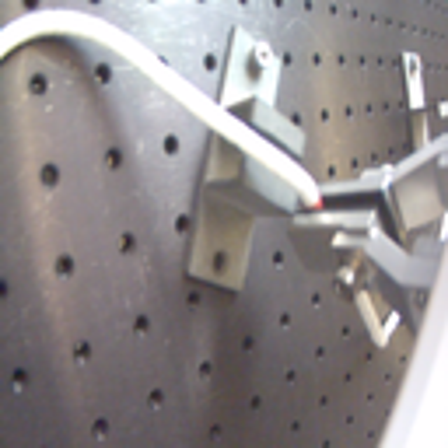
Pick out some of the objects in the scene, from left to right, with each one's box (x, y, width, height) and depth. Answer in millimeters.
gray metal bracket: [189, 28, 115, 262]; 138 mm
silver metal screw: [252, 42, 21, 28]; 163 mm
gray metal bracket: [402, 52, 28, 98]; 263 mm

